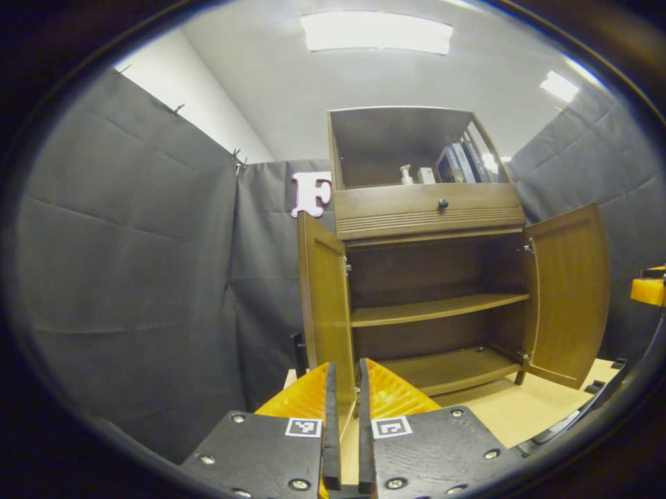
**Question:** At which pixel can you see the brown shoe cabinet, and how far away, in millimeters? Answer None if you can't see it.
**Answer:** (427, 208), 571 millimeters

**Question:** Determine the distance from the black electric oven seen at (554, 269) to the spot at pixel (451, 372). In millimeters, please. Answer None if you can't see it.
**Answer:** None

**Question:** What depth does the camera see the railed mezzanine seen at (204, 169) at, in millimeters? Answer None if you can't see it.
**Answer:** None

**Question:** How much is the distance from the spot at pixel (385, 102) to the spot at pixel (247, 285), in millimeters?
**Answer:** 2668 millimeters

